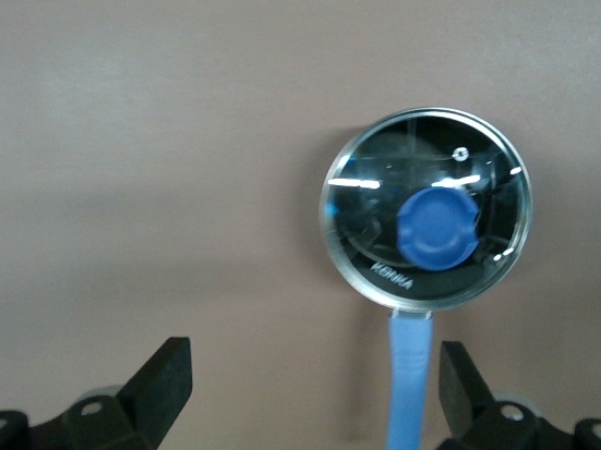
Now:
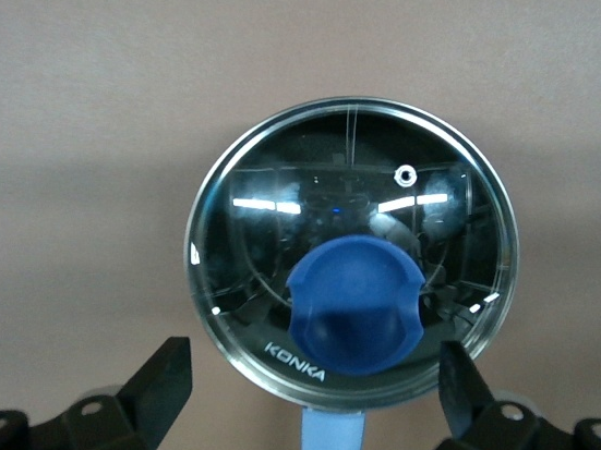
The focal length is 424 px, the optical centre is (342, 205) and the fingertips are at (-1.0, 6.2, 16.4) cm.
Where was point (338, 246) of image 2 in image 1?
[427, 192]
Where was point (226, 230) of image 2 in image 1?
[348, 194]
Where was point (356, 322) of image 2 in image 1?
[437, 238]
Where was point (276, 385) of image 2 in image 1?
[377, 293]
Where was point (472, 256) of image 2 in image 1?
[497, 217]
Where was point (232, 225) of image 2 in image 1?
[350, 191]
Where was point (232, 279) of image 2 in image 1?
[353, 223]
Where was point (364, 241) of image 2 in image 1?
[442, 189]
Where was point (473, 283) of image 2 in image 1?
[496, 237]
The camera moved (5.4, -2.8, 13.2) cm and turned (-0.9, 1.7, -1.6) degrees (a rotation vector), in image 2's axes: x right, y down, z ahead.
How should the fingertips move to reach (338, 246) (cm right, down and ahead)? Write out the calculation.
Same point in image 1: (427, 192)
Lens distortion: small
Corrected for the turn = (427, 192) rotated by (0.9, -1.7, 1.6) degrees = (414, 188)
Shift in x = 414 - 338 = 76 px
Pixels from centre = 414 - 342 = 72 px
Depth = (focal length * move right - pixels from centre * move ahead) / shift = (424 * 5.4 - 72 * 13.2) / 76 = (2289.6 - 950.4) / 76 = 1339.2 / 76 = 17.6 cm
Right of the camera = (x - centre x) * depth / focal length = (338 - 342) * 17.6 / 424 = -0.2 cm
Down from the camera = (y - centre y) * depth / focal length = (246 - 205) * 17.6 / 424 = 1.7 cm
From the fingertips = (right, down, depth) - fingertips = (-0.2, 1.7, 17.6) - (-1.0, 6.2, 16.4) = (0.8, -4.5, 1.2) cm
Between the fingers? no
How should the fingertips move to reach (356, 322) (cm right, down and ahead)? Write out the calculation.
Same point in image 1: (437, 238)
Lens distortion: small
Corrected for the turn = (437, 238) rotated by (0.9, -1.7, 1.6) degrees = (423, 234)
Shift in y = 234 - 322 = -88 px
Pixels from centre = 234 - 205 = 29 px
Depth = (focal length * move down - pixels from centre * move ahead) / shift = (424 * (-2.8) - 29 * 13.2) / (-88) = (-1187.2 - 382.8) / (-88) = -1570 / (-88) = 17.8 cm
Right of the camera = (x - centre x) * depth / focal length = (356 - 342) * 17.8 / 424 = 0.6 cm
Down from the camera = (y - centre y) * depth / focal length = (322 - 205) * 17.8 / 424 = 4.9 cm
From the fingertips = (right, down, depth) - fingertips = (0.6, 4.9, 17.8) - (-1.0, 6.2, 16.4) = (1.6, -1.3, 1.4) cm
Between the fingers? maybe
